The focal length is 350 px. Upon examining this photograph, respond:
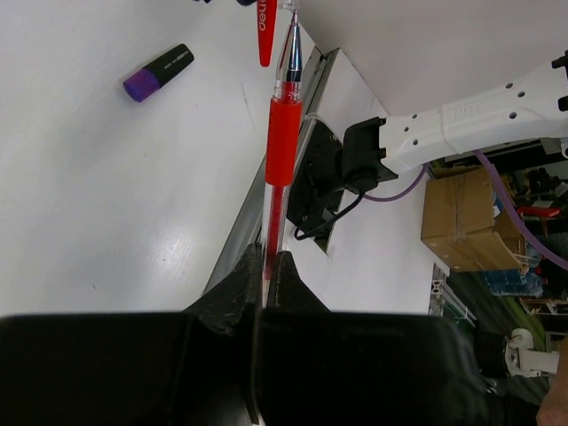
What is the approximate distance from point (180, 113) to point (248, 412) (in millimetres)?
399

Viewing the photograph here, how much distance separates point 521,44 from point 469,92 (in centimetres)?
11.4

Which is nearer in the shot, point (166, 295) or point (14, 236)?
point (14, 236)

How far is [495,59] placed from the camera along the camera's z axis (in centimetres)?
61.0

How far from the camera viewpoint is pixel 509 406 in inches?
34.85

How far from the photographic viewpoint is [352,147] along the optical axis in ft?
1.567

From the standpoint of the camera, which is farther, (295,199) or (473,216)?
(473,216)

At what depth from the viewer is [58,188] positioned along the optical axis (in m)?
0.318

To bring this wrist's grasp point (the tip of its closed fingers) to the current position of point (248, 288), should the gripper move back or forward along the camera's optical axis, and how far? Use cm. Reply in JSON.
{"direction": "back", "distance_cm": 5.3}

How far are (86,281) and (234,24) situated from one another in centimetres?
40.4

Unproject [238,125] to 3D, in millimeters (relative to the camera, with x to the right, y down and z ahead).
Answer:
(-64, -126, 484)

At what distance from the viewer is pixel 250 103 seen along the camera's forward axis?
1.664 feet

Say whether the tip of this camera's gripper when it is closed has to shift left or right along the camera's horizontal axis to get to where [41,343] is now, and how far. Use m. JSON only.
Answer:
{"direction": "left", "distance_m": 0.017}

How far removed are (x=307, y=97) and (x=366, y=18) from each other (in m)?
0.180

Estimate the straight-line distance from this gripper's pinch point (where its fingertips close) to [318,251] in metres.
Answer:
0.416

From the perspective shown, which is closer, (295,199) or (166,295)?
(166,295)

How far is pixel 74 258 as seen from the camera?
0.319m

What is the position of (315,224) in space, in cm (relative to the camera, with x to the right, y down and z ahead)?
(4.9, 1.4, 54.5)

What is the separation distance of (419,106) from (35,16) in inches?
26.42

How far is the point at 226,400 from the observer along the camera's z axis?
2.41 inches

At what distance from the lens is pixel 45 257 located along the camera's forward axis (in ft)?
0.993

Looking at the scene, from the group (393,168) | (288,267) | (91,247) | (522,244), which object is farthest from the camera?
(522,244)

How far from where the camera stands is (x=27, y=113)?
30.9cm

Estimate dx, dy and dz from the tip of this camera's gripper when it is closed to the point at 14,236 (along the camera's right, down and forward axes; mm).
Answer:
(-220, 0, 140)

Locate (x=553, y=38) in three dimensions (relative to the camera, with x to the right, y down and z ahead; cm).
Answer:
(43.1, -28.4, 55.3)

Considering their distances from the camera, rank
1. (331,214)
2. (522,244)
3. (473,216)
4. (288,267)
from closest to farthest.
1. (288,267)
2. (331,214)
3. (473,216)
4. (522,244)

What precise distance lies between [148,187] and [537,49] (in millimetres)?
650
